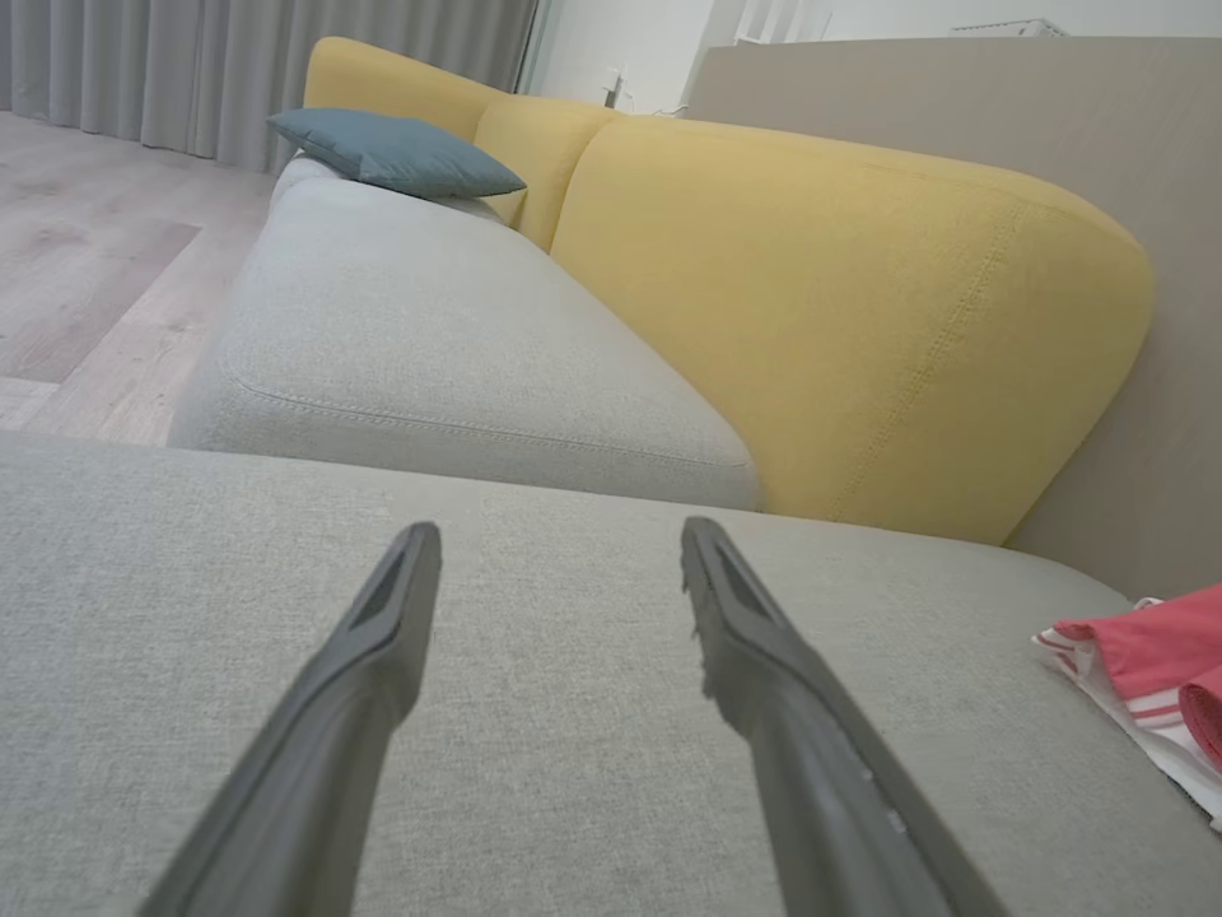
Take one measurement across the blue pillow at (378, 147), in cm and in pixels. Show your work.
Actual size: about 65.9 cm
Edges: (268, 118), (525, 187)
Apparent size = sqrt((525 - 268)^2 + (187 - 118)^2) = 266 px
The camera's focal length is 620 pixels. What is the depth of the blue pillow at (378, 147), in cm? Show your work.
Depth = focal length * actual size / apparent size = 620 * 65.9 / 266 = 153.6 cm
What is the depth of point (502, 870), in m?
0.170
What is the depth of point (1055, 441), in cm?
65.6
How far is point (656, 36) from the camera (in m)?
1.808
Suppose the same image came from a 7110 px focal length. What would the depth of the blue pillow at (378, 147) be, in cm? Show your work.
Depth = focal length * actual size / apparent size = 7110 * 65.9 / 266 = 1761.5 cm
